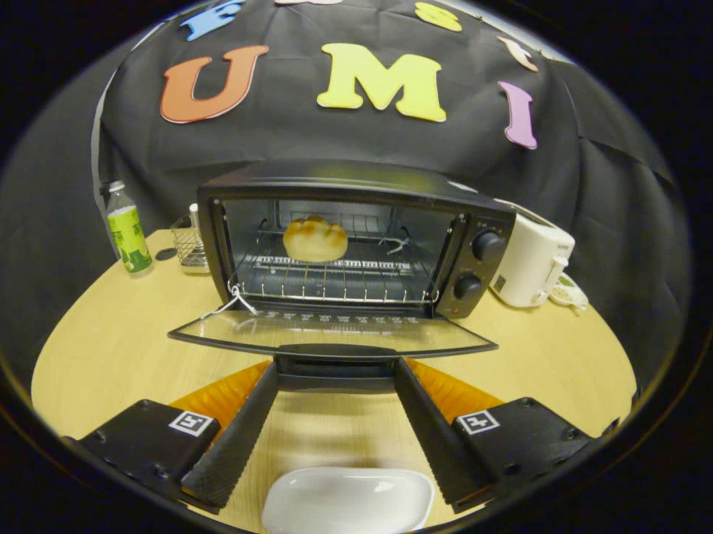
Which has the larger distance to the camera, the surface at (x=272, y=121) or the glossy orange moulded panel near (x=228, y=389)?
The surface at (x=272, y=121) is the more distant one.
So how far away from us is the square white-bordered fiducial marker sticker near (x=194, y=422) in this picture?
It's roughly 5.4 centimeters from the lens.
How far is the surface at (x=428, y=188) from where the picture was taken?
23.3 centimeters from the camera.
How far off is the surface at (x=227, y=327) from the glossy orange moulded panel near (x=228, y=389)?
roughly 20.1 centimeters
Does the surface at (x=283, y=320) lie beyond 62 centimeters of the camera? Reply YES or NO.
NO
